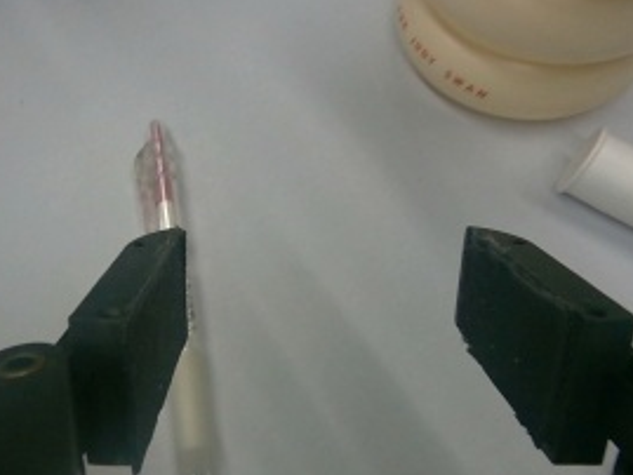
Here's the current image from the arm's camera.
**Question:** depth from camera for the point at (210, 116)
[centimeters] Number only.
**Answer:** 21.6

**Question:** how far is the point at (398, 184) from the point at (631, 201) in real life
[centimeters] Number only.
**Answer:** 7.8

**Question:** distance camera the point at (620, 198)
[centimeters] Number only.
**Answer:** 18.1

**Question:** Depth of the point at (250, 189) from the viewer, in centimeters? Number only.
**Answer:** 20.3

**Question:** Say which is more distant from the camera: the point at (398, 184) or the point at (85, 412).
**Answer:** point at (398, 184)

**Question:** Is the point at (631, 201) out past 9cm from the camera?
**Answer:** yes

